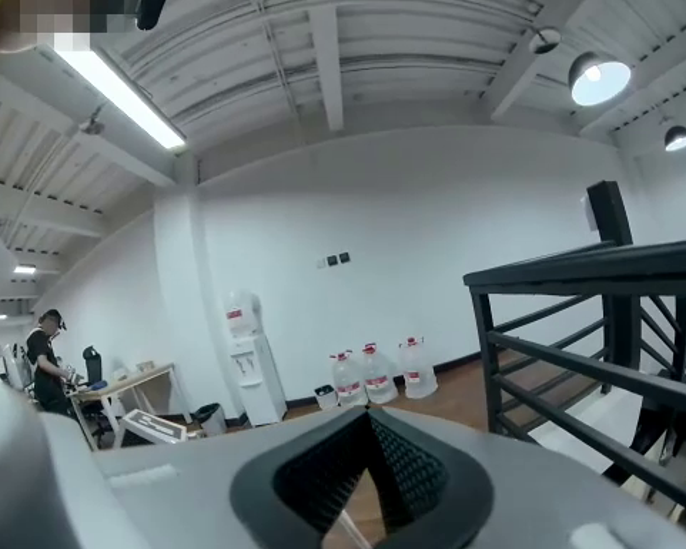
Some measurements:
the camera and the surface at (455, 314) more than 4 m apart?
[a] No [b] Yes
a
Compute the depth of the surface at (208, 338) in camera coordinates.
[a] 1.9 m [b] 1.3 m
a
What is the true 3D distance from the surface at (494, 117) to the surface at (177, 375)?
[a] 4.7 m [b] 2.6 m [c] 1.4 m
a
